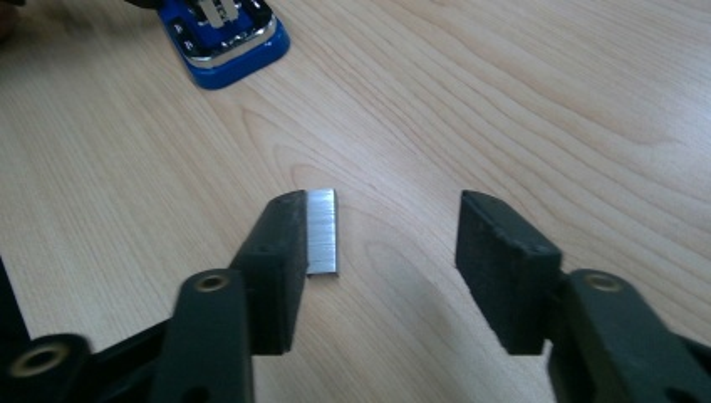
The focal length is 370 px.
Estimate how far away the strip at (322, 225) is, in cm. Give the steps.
True size: about 3.5 cm
Edges: (322, 188), (322, 272)
Size in the image = 272 - 188 = 84 px
Distance from the camera = focal length * true size / size in the image = 370 * 3.5 / 84 = 15.4 cm
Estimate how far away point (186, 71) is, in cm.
20.7
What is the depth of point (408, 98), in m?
0.18
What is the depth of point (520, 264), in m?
0.07
